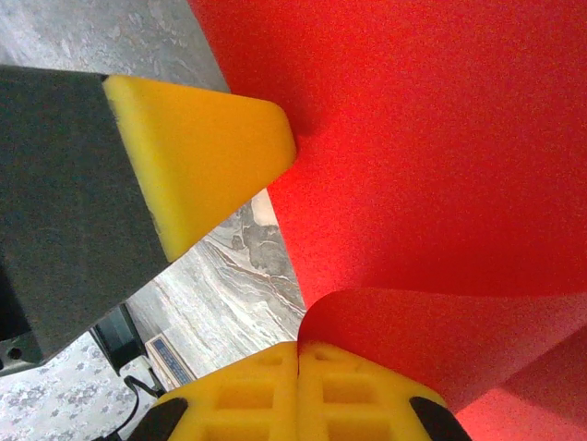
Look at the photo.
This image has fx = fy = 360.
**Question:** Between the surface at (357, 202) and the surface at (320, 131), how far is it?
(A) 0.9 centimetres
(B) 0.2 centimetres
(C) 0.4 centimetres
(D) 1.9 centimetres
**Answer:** (D) 1.9 centimetres

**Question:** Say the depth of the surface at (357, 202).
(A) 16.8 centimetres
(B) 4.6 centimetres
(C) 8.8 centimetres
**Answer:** (C) 8.8 centimetres

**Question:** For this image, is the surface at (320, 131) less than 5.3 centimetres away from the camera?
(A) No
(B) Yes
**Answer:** (A) No

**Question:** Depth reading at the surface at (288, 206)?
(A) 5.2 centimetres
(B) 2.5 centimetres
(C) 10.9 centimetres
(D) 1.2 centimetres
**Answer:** (C) 10.9 centimetres

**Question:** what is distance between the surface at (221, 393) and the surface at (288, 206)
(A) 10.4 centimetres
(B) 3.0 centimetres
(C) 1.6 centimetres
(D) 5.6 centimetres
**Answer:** (D) 5.6 centimetres

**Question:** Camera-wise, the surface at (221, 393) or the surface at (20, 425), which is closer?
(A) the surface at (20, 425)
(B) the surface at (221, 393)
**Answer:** (B) the surface at (221, 393)

